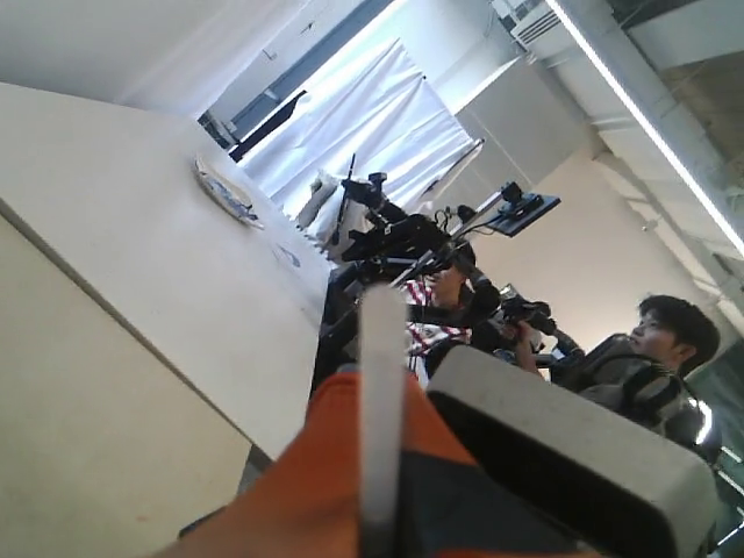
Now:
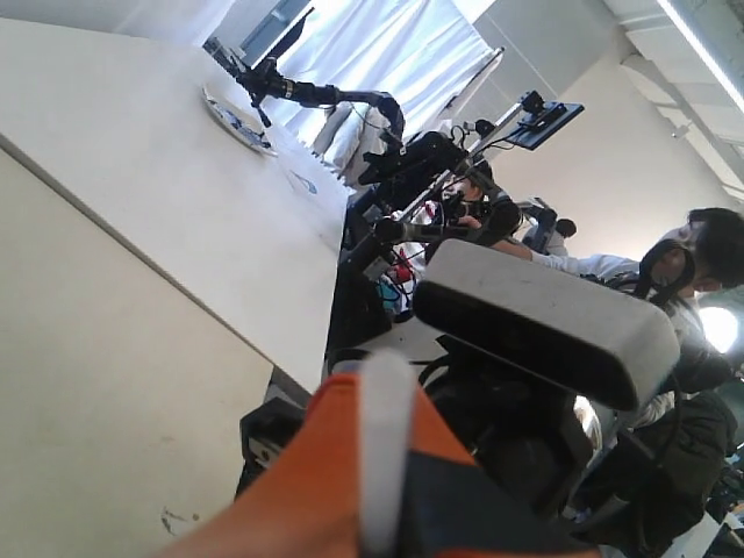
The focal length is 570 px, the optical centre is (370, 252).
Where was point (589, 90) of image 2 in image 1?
[564, 182]
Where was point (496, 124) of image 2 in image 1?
[477, 211]
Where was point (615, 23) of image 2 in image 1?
[588, 123]
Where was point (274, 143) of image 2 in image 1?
[261, 216]
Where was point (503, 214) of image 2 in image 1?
[485, 297]
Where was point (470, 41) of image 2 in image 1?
[452, 131]
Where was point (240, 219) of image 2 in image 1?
[224, 290]
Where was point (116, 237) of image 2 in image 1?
[103, 304]
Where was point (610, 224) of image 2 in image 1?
[584, 311]
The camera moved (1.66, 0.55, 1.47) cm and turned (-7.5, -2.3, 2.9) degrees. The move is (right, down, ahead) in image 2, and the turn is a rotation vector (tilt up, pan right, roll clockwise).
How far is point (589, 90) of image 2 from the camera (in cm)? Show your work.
In image 1: (564, 182)
Lens distortion: small
Without the rotation = (564, 182) rotated by (7.5, 2.3, -2.9) degrees = (590, 92)
Parallax in y = 92 - 90 = 2 px, too small to triangulate
Depth by eye: about 563.7 cm
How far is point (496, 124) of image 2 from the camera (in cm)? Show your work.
In image 1: (477, 211)
Lens distortion: small
Without the rotation = (477, 211) rotated by (7.5, 2.3, -2.9) degrees = (499, 128)
Parallax in y = 128 - 124 = 4 px, too small to triangulate
Depth by eye: about 176.7 cm
